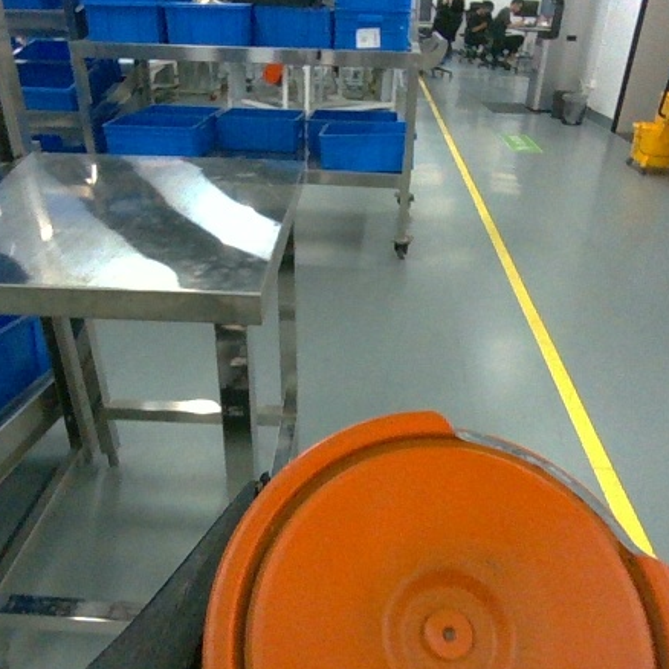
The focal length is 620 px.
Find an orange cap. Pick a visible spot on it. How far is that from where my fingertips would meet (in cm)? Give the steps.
Where the fingertips would meet: pixel (386, 498), depth ≈ 10.1 cm
Orange cap: pixel (451, 582), depth ≈ 6.6 cm
Forward = object depth - fingertip depth = 6.6 - 10.1 = -3.5 cm
Right of the fingertips ≈ 0.4 cm
Down from the fingertips ≈ 0.1 cm
Straight-line distance = sqrt(forward^2 + right^2 + down^2) = sqrt((-3.5)^2 + 0.4^2 + 0.1^2) = 3.5 cm
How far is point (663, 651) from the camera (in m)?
0.064
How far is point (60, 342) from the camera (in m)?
1.364
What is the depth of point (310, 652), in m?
0.065
